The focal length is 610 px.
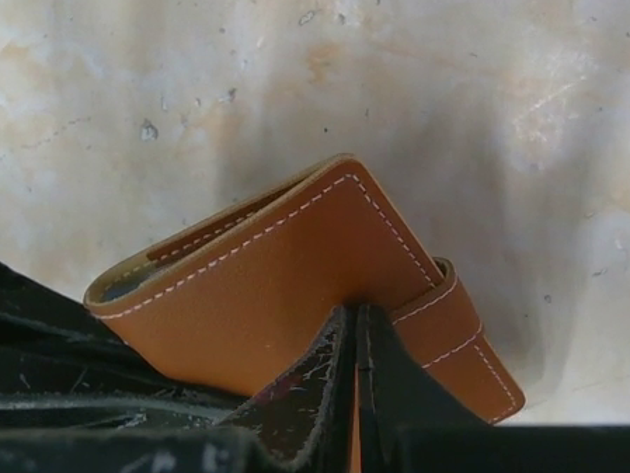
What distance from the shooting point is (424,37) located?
0.18m

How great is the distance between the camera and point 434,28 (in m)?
0.18

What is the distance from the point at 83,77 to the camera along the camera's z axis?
25.9 centimetres

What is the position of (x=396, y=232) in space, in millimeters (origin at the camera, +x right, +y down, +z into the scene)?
(20, -1, 149)

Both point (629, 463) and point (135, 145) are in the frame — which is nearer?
point (629, 463)

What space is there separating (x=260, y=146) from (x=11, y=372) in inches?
4.27

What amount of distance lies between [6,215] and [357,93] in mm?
202

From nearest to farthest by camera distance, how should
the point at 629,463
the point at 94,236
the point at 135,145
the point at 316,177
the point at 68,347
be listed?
the point at 629,463 < the point at 316,177 < the point at 68,347 < the point at 135,145 < the point at 94,236

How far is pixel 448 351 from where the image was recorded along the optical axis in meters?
0.16

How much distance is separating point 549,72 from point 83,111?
0.19 meters

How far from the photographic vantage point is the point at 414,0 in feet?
0.58

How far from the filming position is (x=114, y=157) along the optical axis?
261 mm

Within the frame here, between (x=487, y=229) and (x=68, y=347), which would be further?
(x=487, y=229)

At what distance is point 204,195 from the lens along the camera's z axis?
0.790 feet

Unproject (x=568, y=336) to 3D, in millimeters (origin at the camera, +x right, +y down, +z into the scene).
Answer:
(78, 31, 179)

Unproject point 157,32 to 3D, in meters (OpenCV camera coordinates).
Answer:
(-0.058, -0.076, 0.233)

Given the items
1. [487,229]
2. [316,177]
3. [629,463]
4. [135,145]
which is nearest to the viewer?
[629,463]

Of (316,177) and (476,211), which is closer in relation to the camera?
(316,177)

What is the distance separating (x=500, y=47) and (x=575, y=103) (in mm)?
27

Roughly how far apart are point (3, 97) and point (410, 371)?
0.853 ft

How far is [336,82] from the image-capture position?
19.9 cm

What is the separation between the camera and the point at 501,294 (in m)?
0.19

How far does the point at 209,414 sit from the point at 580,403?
112mm
